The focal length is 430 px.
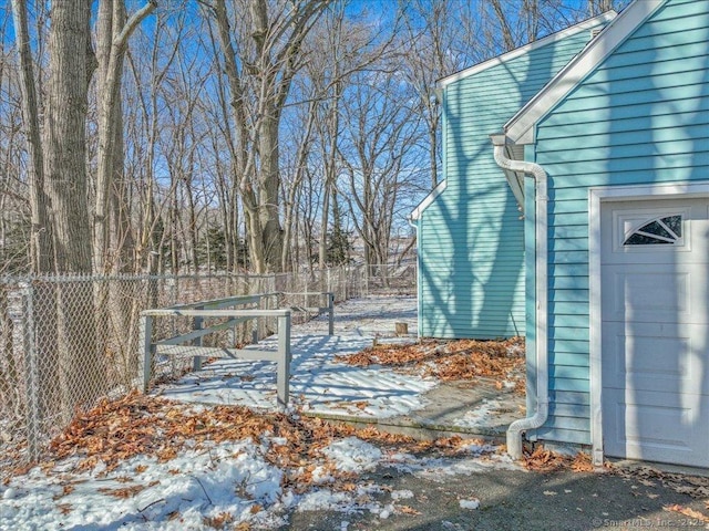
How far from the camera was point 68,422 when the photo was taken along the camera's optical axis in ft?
13.3

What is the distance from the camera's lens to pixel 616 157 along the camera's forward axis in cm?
346

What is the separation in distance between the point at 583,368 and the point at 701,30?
2.76m

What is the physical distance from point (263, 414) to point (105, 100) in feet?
15.8

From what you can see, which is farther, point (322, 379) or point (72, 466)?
point (322, 379)

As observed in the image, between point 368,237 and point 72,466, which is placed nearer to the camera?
point 72,466

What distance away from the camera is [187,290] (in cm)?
756

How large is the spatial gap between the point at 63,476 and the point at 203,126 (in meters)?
16.2

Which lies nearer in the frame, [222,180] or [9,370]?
[9,370]

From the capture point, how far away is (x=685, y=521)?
8.80 feet

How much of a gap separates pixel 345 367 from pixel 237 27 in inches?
482

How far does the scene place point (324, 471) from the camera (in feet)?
10.5

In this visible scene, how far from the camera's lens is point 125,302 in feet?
18.5

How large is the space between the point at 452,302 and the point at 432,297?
408 millimetres

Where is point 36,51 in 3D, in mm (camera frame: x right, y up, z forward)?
(-6581, 4429, 8891)

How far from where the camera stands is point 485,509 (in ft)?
9.28

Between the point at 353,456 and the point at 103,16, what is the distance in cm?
747

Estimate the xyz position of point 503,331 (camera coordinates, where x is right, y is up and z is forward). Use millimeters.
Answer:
(2835, -1254, 8188)

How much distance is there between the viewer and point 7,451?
3.43 m

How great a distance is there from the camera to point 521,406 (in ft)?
14.4

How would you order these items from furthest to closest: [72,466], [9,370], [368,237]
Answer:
[368,237]
[9,370]
[72,466]

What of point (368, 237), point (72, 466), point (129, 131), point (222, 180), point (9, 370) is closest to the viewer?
point (72, 466)

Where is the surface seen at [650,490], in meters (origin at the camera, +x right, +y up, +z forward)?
(2.09, -1.59, 3.04)
